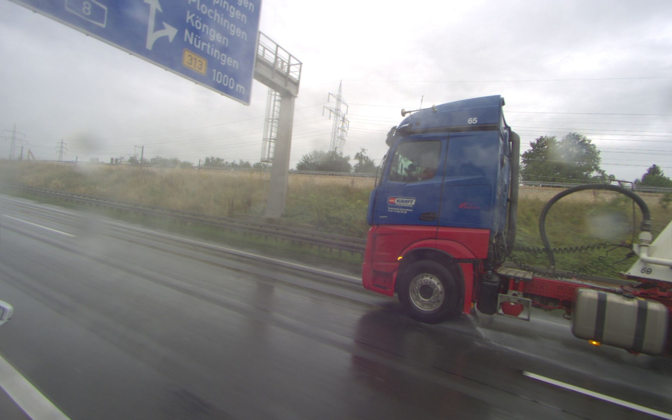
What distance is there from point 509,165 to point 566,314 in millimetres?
2225

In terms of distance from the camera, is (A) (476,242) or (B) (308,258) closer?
(A) (476,242)

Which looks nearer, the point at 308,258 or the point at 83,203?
the point at 308,258

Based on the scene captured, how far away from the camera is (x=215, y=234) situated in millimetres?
17034

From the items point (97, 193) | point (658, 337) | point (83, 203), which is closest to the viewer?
point (658, 337)

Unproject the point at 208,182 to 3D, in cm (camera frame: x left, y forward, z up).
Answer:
(1082, 2903, 296)

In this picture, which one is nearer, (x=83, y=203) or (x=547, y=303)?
(x=547, y=303)

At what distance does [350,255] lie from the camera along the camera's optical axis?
550 inches

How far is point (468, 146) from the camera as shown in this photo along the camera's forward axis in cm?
548

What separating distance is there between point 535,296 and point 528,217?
1099 mm

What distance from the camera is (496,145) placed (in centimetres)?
540

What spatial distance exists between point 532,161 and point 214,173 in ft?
97.2

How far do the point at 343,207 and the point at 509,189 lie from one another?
15115 mm

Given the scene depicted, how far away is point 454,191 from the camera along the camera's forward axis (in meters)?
5.66

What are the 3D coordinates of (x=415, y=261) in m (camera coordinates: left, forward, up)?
(-1.34, 5.90, -0.70)

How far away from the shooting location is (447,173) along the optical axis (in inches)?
225

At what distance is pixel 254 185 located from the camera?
2666cm

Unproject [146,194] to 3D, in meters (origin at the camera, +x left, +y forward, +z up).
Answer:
(15.99, 28.85, 2.04)

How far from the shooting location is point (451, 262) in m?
6.31

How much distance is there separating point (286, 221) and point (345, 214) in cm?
349

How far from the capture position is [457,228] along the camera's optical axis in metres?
5.60

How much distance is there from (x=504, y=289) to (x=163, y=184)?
30.4 metres

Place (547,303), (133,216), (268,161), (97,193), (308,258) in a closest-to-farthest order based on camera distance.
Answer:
1. (547,303)
2. (308,258)
3. (268,161)
4. (133,216)
5. (97,193)
